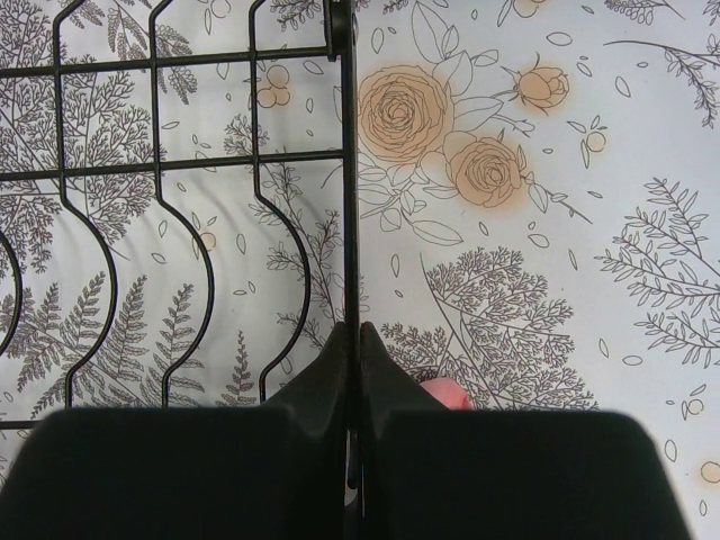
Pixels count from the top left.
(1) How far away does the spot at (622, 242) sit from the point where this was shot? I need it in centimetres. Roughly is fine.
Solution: approximately 17 cm
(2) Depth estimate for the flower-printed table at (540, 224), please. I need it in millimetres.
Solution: approximately 172 mm
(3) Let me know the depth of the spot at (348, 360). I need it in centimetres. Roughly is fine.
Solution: approximately 11 cm
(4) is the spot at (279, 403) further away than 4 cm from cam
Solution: yes
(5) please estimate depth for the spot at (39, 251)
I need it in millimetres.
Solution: approximately 182 mm
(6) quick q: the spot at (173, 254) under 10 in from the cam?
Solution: yes
